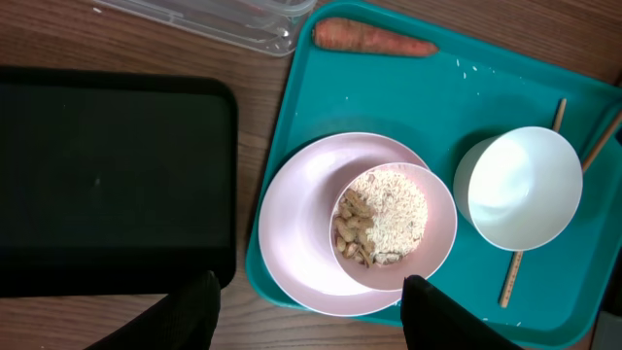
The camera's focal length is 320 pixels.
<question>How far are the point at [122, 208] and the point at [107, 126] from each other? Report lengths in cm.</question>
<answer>About 7.7 cm.</answer>
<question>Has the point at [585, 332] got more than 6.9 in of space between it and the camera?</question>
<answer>Yep.</answer>
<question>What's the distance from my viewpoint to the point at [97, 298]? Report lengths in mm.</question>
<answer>About 308 mm.</answer>
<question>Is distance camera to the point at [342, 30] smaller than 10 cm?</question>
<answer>Nope.</answer>
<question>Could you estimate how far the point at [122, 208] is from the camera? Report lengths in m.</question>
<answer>About 0.297 m.</answer>
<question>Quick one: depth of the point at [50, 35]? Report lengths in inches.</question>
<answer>About 10.7 in.</answer>
